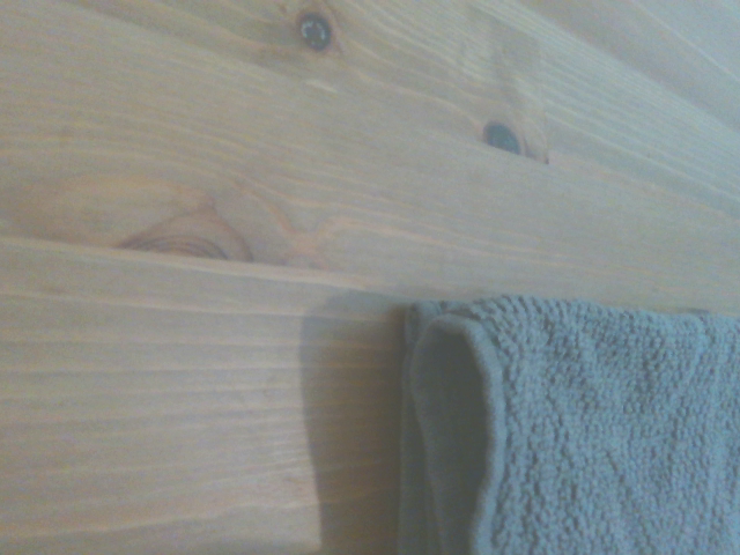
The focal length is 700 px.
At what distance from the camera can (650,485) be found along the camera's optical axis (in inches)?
8.83

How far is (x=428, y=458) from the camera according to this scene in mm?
166

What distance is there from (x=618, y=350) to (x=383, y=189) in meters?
0.09

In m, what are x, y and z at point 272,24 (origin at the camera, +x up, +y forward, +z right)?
(0.063, 0.170, -0.023)

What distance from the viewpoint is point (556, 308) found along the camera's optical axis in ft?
0.64

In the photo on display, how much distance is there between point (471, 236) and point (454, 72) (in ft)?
0.17

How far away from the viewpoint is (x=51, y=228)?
0.13m

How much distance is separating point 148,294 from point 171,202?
20 mm

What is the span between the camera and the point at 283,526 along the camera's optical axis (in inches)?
5.91

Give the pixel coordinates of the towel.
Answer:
(555, 429)

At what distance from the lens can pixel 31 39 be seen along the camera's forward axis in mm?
129

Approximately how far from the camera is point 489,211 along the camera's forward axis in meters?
0.22

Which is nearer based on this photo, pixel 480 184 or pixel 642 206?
pixel 480 184

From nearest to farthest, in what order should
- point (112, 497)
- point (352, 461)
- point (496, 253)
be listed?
point (112, 497), point (352, 461), point (496, 253)

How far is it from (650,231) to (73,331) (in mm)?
246

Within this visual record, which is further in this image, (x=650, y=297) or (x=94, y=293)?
(x=650, y=297)

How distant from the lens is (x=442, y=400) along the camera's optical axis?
6.66 inches

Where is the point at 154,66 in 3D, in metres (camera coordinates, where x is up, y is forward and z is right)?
(0.045, 0.146, -0.044)
